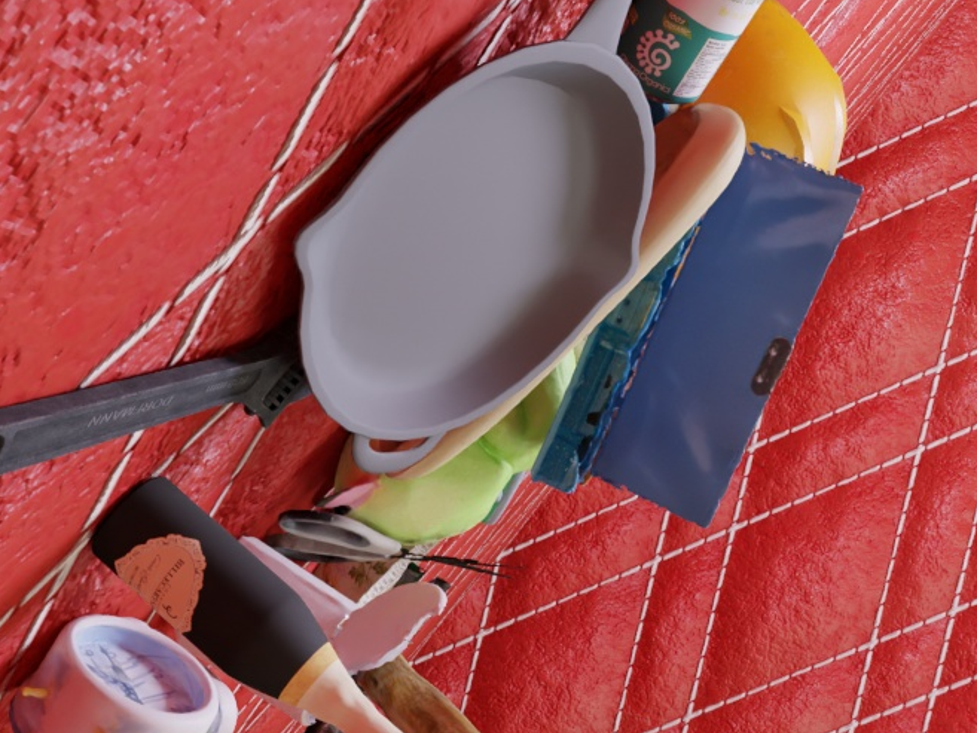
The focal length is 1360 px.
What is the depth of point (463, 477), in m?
0.83
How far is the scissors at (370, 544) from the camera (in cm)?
85.7
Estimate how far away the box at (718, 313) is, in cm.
79.4
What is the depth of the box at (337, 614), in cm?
76.2
